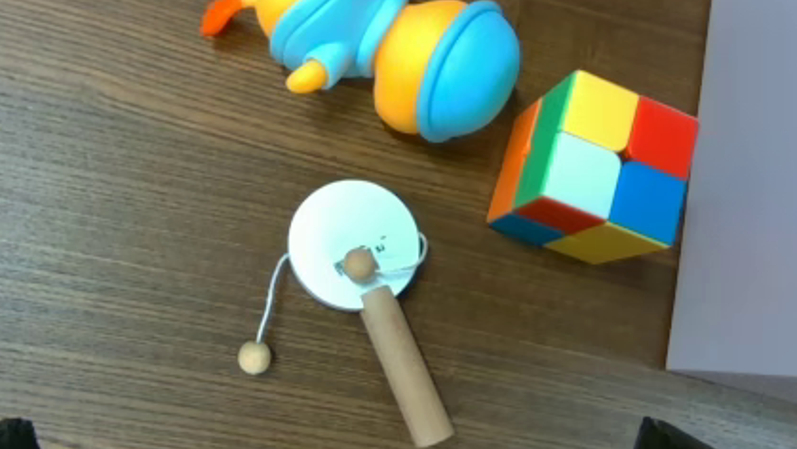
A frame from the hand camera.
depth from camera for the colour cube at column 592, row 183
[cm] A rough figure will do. ~21 cm
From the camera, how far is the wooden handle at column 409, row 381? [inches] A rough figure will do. ~9 in
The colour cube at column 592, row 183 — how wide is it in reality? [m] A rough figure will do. ~0.06 m
